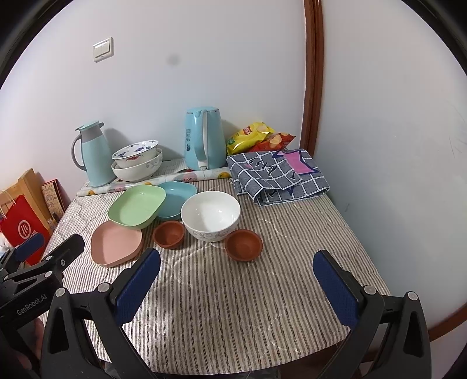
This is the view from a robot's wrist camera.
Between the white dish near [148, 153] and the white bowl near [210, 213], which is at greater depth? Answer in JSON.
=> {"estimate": "white dish"}
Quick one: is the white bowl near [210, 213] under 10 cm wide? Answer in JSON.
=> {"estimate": false}
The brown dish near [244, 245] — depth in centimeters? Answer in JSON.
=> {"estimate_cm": 34.7}
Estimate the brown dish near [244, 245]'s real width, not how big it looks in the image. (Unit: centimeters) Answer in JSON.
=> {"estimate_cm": 7.1}
